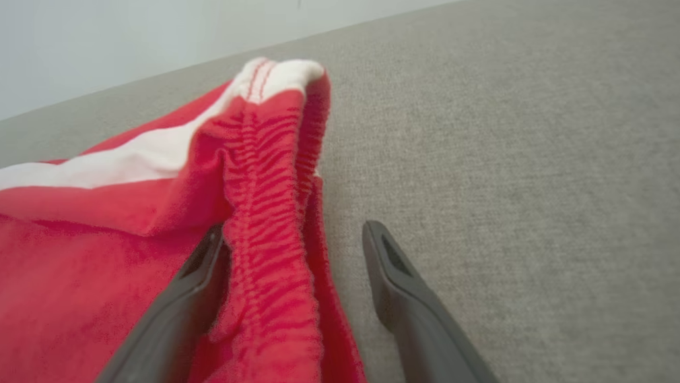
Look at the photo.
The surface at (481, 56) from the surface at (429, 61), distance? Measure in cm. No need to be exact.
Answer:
approximately 3 cm
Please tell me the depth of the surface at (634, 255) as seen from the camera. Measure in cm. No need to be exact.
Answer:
approximately 10 cm
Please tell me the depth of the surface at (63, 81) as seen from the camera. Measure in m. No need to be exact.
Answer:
approximately 0.56 m
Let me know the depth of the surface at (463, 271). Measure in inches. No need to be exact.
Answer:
approximately 4 in
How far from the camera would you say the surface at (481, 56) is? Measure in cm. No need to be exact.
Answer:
approximately 20 cm
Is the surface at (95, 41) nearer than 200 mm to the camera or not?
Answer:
nope
